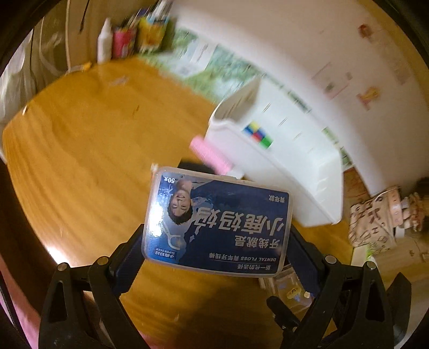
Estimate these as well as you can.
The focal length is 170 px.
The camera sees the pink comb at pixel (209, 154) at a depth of 27 centimeters.
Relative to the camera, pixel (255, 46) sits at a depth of 29 centimeters.
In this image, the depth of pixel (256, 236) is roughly 9 centimeters.
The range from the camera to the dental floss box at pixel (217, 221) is 9 centimeters.
